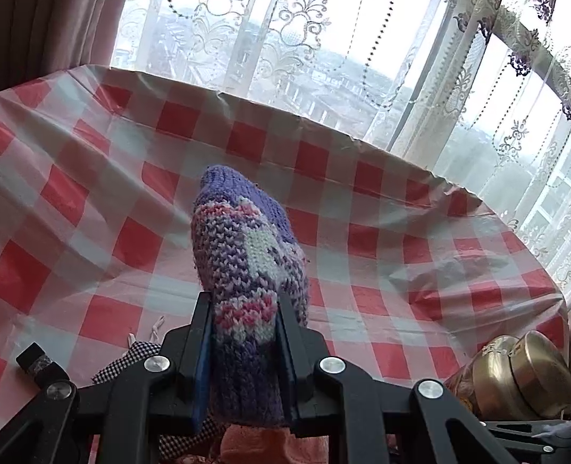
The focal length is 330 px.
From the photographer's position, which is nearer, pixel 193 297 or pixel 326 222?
pixel 193 297

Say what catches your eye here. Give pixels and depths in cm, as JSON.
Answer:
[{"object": "purple knit hat", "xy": [248, 268], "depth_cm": 11.5}]

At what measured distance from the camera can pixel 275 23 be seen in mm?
487

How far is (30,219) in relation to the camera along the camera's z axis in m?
0.242

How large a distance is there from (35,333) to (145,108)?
359 millimetres

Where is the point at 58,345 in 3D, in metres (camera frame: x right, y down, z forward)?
(-0.207, 0.111, 0.239)

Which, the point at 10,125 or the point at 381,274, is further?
the point at 381,274

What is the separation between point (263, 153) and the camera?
504mm

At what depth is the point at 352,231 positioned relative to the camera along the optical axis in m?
0.541

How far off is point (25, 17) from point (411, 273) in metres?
0.714

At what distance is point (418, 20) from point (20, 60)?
0.660 metres

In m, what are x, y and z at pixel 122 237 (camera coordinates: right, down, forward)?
(-0.192, 0.008, 0.353)

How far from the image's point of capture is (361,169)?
560 mm

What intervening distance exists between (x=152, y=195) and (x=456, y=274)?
1.653ft

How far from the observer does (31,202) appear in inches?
9.53

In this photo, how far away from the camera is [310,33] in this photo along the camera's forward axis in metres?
0.502

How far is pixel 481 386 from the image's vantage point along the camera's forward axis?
0.238 metres
